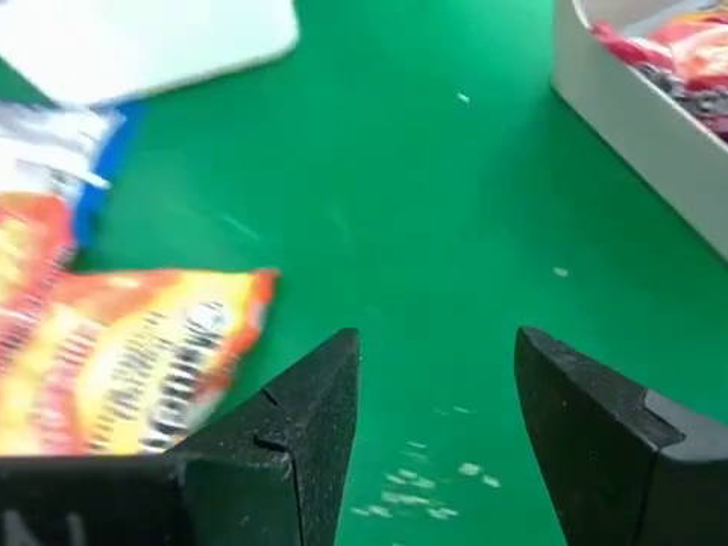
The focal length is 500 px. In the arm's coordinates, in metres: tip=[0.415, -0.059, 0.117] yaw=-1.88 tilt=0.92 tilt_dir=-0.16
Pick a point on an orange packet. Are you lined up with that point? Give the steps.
Orange packet: at (112, 384)
Spot straight below the gripper: (480, 458)
Error right in the image: about -0.141 m
Error up in the image: about 0.023 m
Image right, in the arm's axes = (cos(yaw), sin(yaw)) = (cos(-1.88), sin(-1.88)) = (-0.304, -0.953)
Image up, in the arm's axes = (-sin(yaw), cos(yaw)) = (0.953, -0.304)
Move = error right * image right + error up * image up = -0.141 * (-0.304, -0.953) + 0.023 * (0.953, -0.304) = (0.065, 0.127) m
Goal = tip + move = (0.415, -0.059) + (0.065, 0.127) = (0.480, 0.068) m
Length of the move = sqrt(0.065^2 + 0.127^2) = 0.143 m
Lined up (within 0.02 m)? 0.143 >= 0.02, so no
